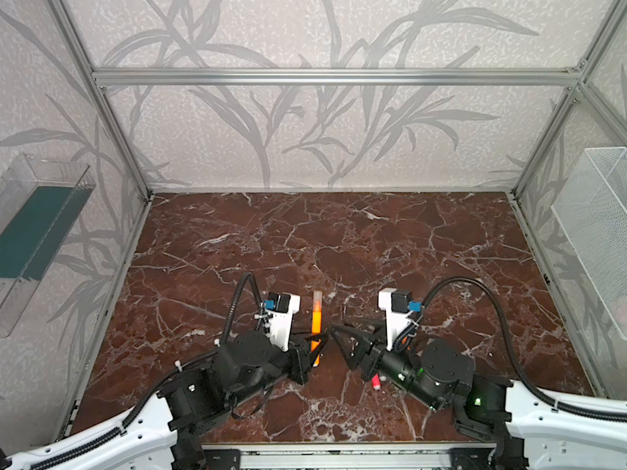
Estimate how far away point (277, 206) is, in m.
1.20
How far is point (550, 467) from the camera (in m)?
0.60
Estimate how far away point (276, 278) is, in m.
1.03
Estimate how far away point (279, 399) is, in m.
0.84
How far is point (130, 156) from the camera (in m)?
1.14
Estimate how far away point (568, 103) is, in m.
1.01
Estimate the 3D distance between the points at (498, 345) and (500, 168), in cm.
57.4
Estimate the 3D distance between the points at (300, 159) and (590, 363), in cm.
91.5
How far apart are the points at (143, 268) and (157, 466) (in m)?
0.57
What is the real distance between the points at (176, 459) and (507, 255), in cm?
92.9
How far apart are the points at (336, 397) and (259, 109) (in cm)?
74.6
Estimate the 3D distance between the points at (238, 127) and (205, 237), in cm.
32.5
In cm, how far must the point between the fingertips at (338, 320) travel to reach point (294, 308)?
8.6
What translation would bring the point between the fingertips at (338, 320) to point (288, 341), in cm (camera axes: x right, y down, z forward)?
-8.3, 2.1, -4.8
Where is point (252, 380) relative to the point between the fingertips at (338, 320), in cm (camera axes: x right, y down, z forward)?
-13.0, 5.6, -12.3
